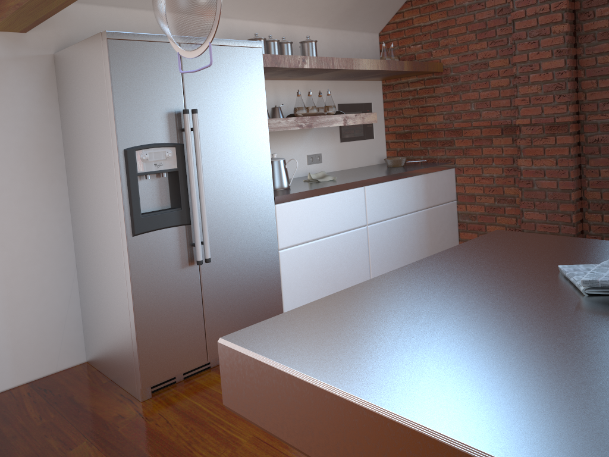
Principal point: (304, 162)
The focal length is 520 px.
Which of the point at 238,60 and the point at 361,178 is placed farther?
the point at 361,178

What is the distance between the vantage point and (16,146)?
279 centimetres

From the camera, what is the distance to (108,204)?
8.43ft

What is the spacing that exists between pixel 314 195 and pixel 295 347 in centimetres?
244

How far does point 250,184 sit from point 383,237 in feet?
4.16

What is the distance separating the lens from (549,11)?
361 centimetres

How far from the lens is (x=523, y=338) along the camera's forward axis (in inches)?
32.8

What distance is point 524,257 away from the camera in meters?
1.29

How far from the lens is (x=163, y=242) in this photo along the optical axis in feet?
8.49

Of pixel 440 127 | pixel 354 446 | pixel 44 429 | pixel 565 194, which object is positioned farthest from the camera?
pixel 440 127

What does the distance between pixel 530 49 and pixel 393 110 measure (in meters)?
1.39

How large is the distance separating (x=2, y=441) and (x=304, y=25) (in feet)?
10.8

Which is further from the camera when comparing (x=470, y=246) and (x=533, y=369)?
(x=470, y=246)

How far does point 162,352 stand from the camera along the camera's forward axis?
258cm

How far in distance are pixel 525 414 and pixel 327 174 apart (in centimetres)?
364

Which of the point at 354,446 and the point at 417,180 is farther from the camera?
the point at 417,180

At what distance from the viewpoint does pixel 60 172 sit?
2943 millimetres

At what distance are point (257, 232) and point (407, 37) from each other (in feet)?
8.35

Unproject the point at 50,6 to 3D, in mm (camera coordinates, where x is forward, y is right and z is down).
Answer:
(2331, -1130, -694)

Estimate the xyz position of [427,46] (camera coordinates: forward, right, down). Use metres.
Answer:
(4.50, 1.06, -1.00)

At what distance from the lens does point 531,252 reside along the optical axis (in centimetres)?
133

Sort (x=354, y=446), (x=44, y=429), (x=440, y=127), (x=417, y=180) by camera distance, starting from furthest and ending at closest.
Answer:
(x=440, y=127) → (x=417, y=180) → (x=44, y=429) → (x=354, y=446)

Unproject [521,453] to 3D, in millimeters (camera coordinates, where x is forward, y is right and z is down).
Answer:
(555, 230, 308)
